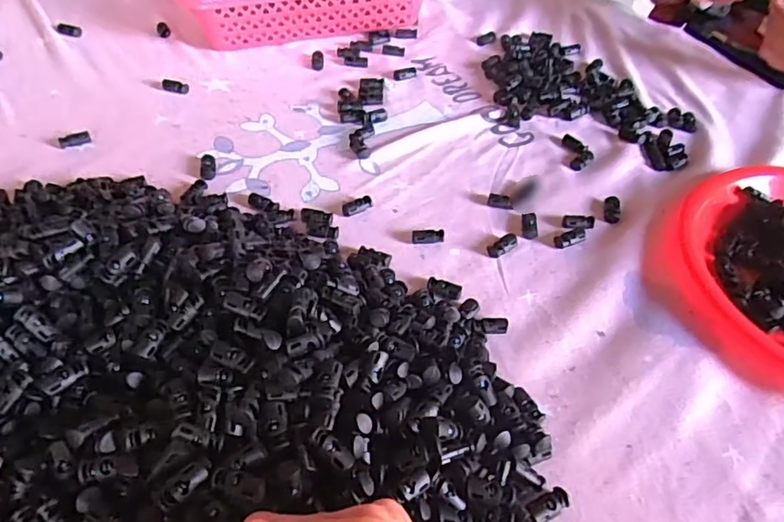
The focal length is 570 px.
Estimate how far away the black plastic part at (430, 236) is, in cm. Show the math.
Endpoints: (411, 237), (444, 236)
Physical size ~ 2.9 cm
Apparent size = sqrt((444 - 411)**2 + (237 - 236)**2) = 33 px
Distance from the camera = focal length * physical size / apparent size = 570 * 2.9 / 33 = 50.1 cm
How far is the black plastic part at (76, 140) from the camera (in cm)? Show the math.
Endpoints: (57, 143), (91, 136)
Physical size ~ 3.3 cm
Apparent size = sqrt((91 - 57)**2 + (143 - 136)**2) = 35 px
Distance from the camera = focal length * physical size / apparent size = 570 * 3.3 / 35 = 53.7 cm
